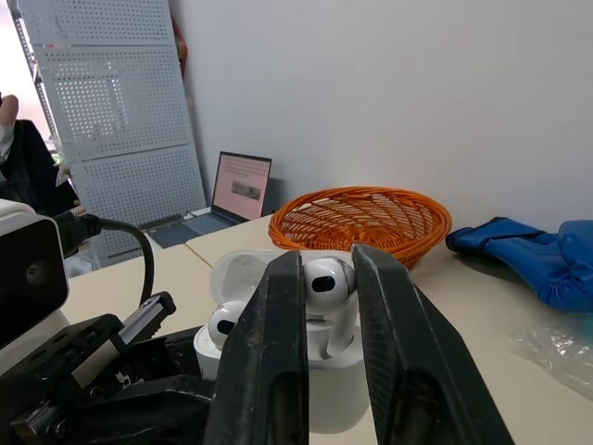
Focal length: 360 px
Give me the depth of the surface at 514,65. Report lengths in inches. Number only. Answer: 20.2
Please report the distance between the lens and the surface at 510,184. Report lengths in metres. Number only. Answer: 0.561
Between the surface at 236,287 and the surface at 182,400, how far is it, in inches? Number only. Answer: 1.5
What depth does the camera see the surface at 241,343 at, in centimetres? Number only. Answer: 6.3
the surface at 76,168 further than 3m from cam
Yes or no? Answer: no
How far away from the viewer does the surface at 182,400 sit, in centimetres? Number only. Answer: 10.9
